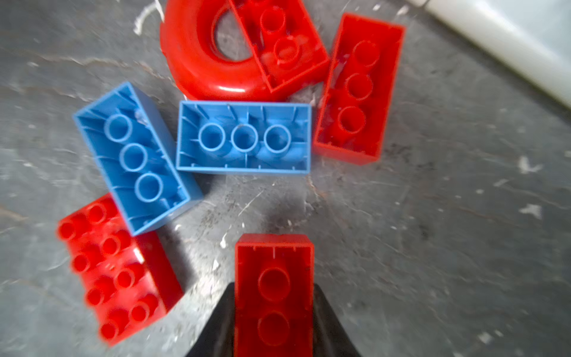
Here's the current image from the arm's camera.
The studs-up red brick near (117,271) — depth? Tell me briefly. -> The camera is 93 mm from the studs-up red brick near (117,271).
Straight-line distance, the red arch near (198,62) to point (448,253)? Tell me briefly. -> About 172 mm, straight-line.
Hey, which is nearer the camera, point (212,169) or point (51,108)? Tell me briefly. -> Point (212,169) is in front.
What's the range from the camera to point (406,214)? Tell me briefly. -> Close to 115 mm.
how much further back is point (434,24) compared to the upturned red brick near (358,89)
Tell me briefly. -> That's about 20 mm.
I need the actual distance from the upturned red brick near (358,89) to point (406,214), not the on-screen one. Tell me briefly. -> That's roughly 72 mm.
